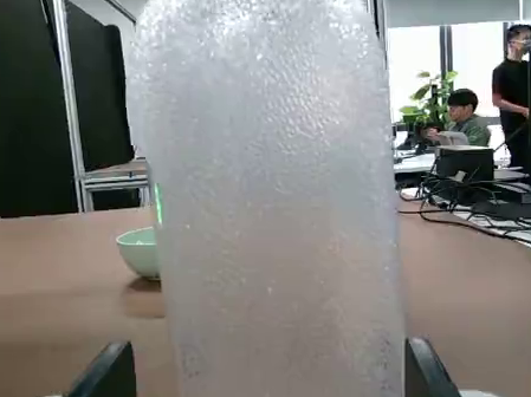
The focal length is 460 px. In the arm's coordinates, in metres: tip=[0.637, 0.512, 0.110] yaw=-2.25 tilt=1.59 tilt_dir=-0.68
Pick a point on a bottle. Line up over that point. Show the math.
Bottle: at (279, 207)
Spot straight below the gripper: below the picture
Offset right in the picture ≈ 0.006 m
Offset up in the picture ≈ -0.022 m (as if seen from straight overhead; perspective puts the point's pixel above the landing spot)
Picture right, in the arm's axes = (cos(yaw), sin(yaw)) = (cos(-2.25), sin(-2.25)) = (-0.628, -0.778)
Picture up, in the arm's axes = (-sin(yaw), cos(yaw)) = (0.778, -0.628)
Move = offset right × picture right + offset up × picture up = 0.006 × (-0.628, -0.778) + (-0.022) × (0.778, -0.628) = (-0.021, 0.009) m
Target = tip + move = (0.637, 0.512) + (-0.021, 0.009) = (0.616, 0.521) m
Length of the move = √((-0.021)² + 0.009²) = 0.023 m
Lined up before the move (within 0.02 m)? 0.023 ≥ 0.02, so no
